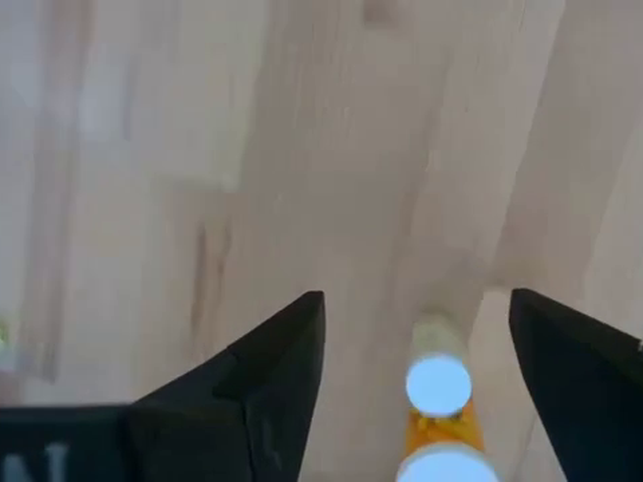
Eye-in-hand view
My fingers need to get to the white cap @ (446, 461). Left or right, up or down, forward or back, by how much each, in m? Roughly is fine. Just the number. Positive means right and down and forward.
+0.02, +0.09, +0.04
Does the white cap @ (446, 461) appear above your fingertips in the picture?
no
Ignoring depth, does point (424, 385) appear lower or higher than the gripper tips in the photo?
lower
